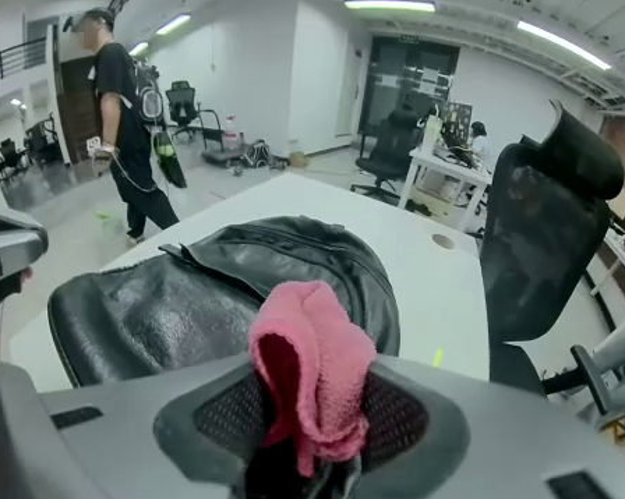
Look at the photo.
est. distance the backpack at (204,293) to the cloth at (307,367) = 13 cm.
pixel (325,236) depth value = 33 cm.
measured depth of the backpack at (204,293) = 17 cm.
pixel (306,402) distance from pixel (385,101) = 542 cm.
